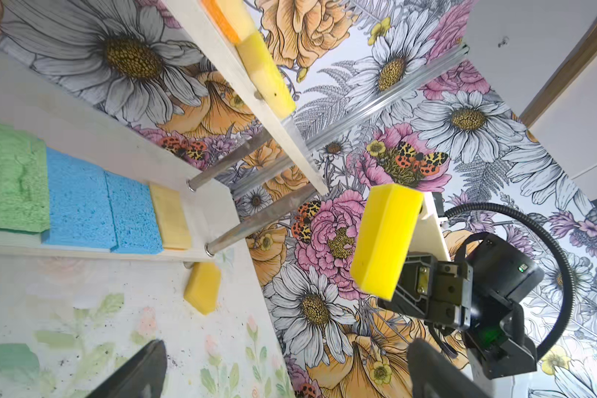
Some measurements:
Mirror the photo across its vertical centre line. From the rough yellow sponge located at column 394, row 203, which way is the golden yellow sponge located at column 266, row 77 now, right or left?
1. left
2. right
2

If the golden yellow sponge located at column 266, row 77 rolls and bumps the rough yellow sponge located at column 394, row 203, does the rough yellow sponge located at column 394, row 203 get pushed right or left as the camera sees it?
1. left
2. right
2

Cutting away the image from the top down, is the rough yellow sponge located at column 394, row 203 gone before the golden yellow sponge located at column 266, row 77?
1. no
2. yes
1

